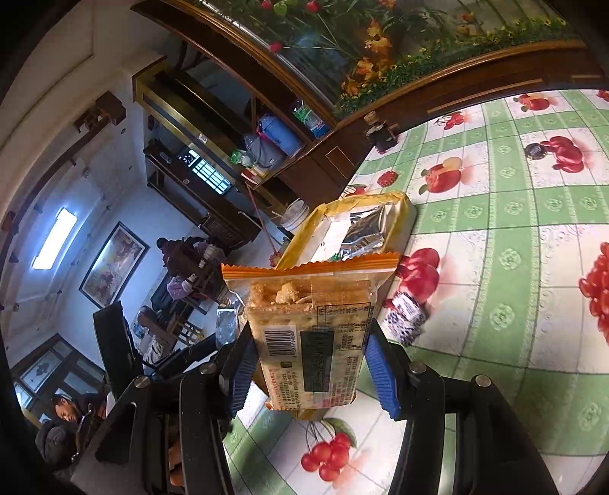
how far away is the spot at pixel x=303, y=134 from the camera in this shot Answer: Looks like 142.0 centimetres.
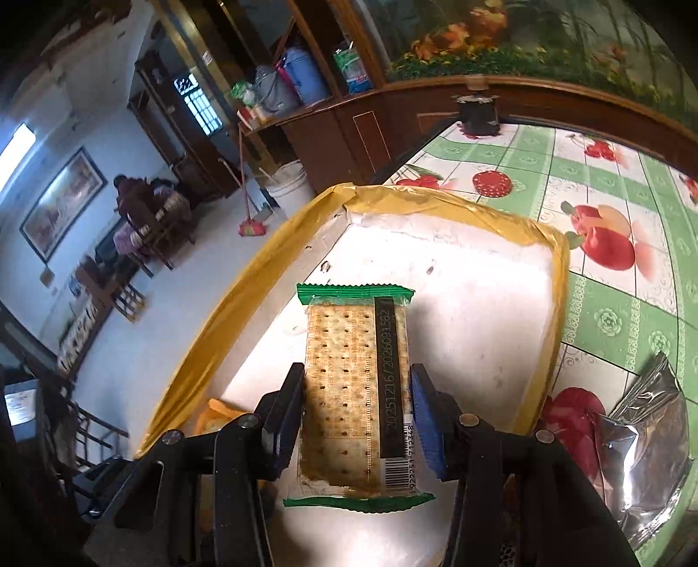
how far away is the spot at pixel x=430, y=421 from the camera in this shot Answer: Looks like 8.0 centimetres.
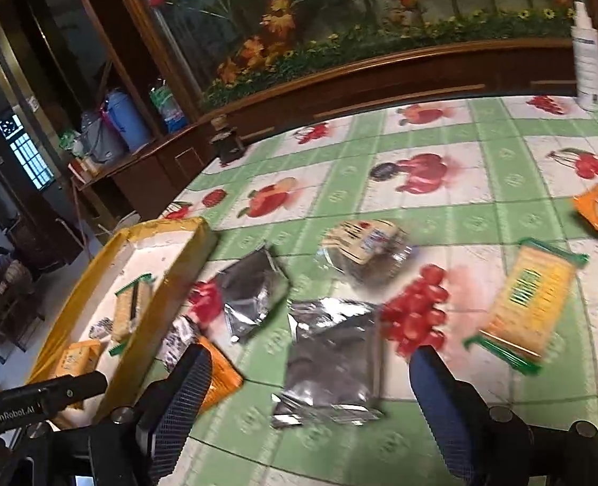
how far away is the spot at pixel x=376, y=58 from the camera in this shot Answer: Looks like 104.7 centimetres.
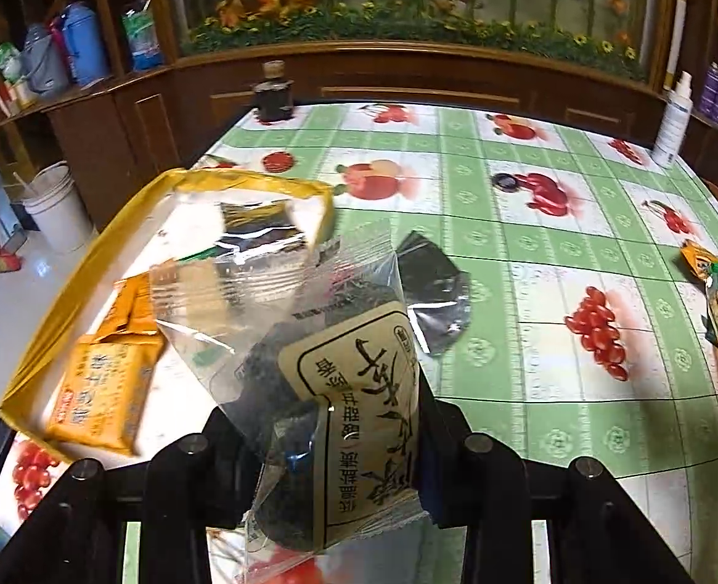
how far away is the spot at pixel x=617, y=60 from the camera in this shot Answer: Looks like 92.8 centimetres.
